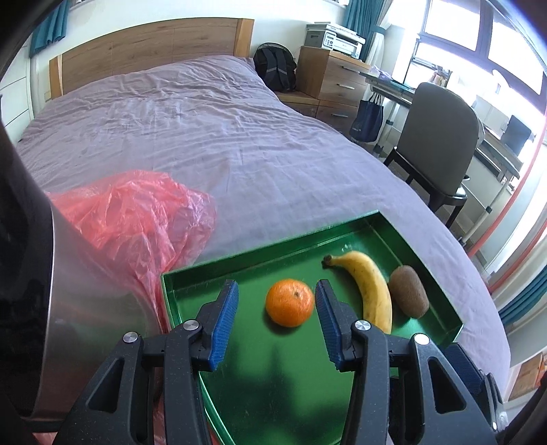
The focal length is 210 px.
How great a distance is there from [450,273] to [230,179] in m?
0.405

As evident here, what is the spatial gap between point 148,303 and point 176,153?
1.015 feet

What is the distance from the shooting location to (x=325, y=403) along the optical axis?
14.3cm

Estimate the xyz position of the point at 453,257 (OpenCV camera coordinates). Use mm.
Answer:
(335, 49, 284)

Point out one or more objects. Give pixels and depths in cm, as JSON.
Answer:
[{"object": "chair", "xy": [441, 136], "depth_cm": 63.8}, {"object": "purple bedsheet", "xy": [204, 130], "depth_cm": 44.3}, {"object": "crumpled red plastic bag", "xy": [136, 212], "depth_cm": 18.8}, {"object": "green tray", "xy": [259, 253], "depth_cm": 22.1}, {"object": "brown kiwi", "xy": [409, 291], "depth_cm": 20.3}, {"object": "yellow banana", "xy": [370, 287], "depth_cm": 20.7}]

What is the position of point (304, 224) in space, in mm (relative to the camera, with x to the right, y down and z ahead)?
(41, -9, 282)

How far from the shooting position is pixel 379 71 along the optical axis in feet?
3.077

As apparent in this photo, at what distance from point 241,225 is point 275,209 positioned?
0.057 m

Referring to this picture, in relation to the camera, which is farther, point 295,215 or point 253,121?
point 253,121

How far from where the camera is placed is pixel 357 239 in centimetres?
28.4

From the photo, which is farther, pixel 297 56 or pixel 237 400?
pixel 297 56

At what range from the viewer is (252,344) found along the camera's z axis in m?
0.177

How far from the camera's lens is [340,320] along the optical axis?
81 millimetres

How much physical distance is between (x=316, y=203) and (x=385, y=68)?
1938 millimetres

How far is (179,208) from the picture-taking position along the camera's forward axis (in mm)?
227

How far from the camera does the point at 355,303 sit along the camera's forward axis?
0.219 metres

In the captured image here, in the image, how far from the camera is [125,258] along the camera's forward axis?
0.174m

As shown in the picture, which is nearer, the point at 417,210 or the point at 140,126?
the point at 417,210
